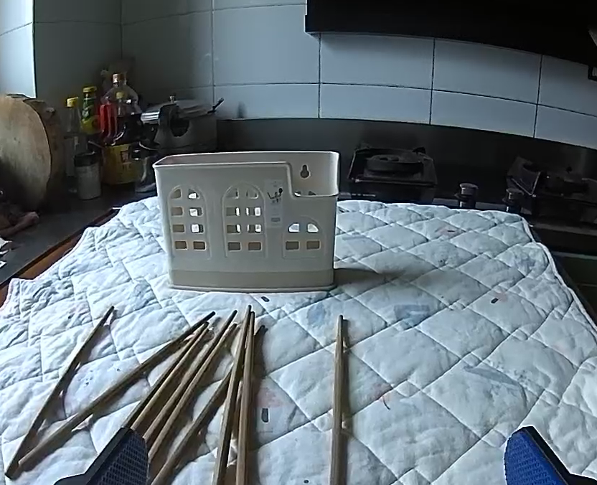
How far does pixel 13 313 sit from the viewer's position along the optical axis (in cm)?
45.1

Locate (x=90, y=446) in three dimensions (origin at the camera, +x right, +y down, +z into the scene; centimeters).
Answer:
(-15.2, 14.0, 26.7)

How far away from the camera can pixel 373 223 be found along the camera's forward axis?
0.68 m

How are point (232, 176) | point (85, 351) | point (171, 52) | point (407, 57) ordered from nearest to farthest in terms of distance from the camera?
point (85, 351)
point (232, 176)
point (407, 57)
point (171, 52)

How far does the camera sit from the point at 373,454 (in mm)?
264

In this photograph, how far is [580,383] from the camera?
311 millimetres

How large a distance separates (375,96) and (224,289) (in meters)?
0.94

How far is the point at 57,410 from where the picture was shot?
0.985ft

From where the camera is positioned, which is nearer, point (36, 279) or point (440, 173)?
point (36, 279)

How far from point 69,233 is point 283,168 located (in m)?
0.53

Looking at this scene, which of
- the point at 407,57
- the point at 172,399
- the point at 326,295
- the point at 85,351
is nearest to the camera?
the point at 172,399

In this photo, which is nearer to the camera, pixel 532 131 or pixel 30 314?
pixel 30 314

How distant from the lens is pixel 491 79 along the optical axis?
3.769 ft

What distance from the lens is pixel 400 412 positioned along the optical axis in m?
0.30

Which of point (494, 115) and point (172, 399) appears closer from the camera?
point (172, 399)

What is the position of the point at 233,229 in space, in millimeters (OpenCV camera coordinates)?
(-67, -15, 459)

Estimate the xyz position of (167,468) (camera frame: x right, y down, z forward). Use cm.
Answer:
(-8.6, 14.1, 24.7)

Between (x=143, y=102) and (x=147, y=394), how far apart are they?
1269mm

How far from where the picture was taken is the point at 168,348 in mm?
372

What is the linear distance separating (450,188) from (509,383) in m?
0.76

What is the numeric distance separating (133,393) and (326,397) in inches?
6.11

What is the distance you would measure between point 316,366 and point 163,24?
1284mm

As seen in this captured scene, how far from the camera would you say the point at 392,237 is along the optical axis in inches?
24.76
